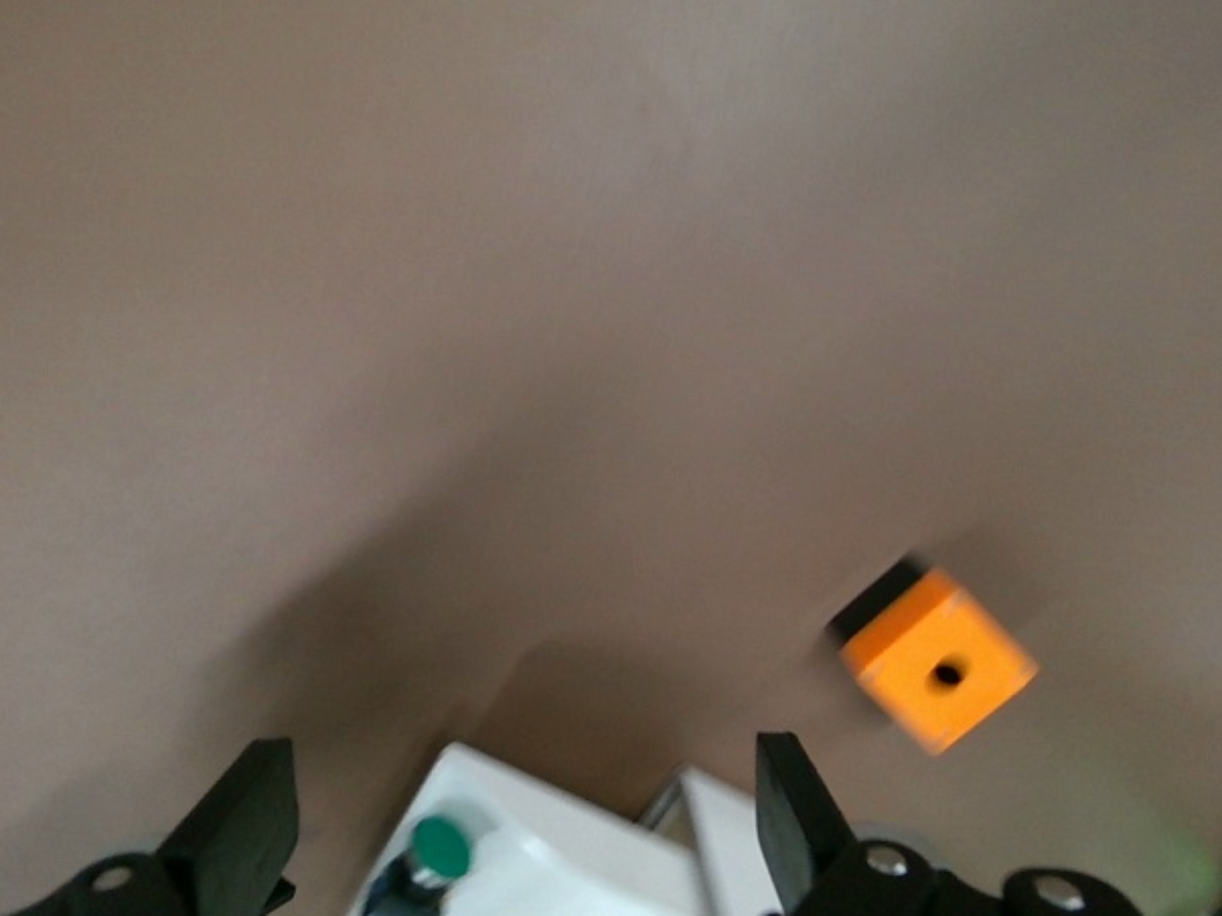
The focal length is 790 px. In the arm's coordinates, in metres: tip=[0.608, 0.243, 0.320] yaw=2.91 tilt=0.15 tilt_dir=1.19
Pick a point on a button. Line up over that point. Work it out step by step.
Button: pixel (440, 850)
Going straight down, the gripper lands at: (566, 424)
Offset right in the picture ≈ -0.077 m
Offset up in the picture ≈ -0.243 m
Picture right, in the arm's axes = (cos(yaw), sin(yaw)) = (cos(2.91), sin(2.91)) = (-0.973, 0.230)
Picture up, in the arm's axes = (-sin(yaw), cos(yaw)) = (-0.230, -0.973)
Move = offset right · picture right + offset up · picture up = -0.077 · (-0.973, 0.230) + (-0.243) · (-0.230, -0.973) = (0.131, 0.219) m
Goal = tip + move = (0.608, 0.243) + (0.131, 0.219) = (0.739, 0.462) m
Distance to move = √(0.131² + 0.219²) = 0.255 m
Lined up already (within 0.02 m)? 0.255 ≥ 0.02, so no
